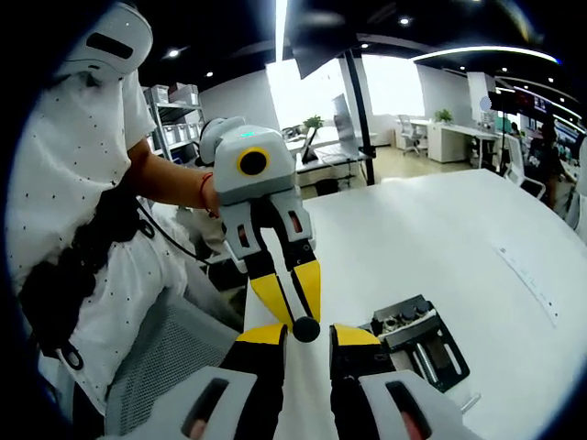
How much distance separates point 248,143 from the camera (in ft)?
0.473

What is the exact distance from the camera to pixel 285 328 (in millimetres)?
101

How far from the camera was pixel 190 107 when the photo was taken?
6.666 feet

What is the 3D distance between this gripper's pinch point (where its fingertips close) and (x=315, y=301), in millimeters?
18

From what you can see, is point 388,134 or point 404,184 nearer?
point 404,184

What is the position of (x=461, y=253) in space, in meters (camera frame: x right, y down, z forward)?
(0.356, 0.048, 0.325)

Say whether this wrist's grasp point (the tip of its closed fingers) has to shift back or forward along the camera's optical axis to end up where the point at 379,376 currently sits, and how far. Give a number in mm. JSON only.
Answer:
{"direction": "back", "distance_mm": 74}

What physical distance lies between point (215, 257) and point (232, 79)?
4.529 meters

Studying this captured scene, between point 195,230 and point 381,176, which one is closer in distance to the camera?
point 195,230

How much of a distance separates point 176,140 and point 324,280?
230.2 cm

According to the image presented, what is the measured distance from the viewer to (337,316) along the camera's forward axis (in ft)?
0.975

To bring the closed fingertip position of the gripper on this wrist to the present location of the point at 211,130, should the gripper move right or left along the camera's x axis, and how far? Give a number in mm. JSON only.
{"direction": "left", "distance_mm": 92}

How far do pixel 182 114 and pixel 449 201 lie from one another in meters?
3.346

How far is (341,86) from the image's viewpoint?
3368 mm

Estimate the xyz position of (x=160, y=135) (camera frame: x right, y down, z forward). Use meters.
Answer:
(-1.380, -0.948, 1.354)

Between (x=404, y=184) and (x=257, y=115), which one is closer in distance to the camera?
(x=404, y=184)

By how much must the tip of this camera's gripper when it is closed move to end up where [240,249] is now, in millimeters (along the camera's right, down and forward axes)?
(-56, -47, 32)

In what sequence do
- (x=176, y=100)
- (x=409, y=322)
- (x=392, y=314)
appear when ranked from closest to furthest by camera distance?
(x=409, y=322) < (x=392, y=314) < (x=176, y=100)

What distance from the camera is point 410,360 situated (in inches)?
7.12

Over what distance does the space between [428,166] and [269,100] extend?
3.578m

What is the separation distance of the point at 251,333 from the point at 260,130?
15.8 cm

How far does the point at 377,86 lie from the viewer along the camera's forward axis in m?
3.408

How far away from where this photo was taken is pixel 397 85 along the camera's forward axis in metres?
3.310

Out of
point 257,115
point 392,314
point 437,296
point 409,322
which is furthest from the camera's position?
point 257,115

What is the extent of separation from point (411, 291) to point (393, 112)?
5.013m

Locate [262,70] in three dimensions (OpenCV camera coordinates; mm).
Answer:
(-888, -3655, 3193)

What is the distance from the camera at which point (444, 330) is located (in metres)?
0.210
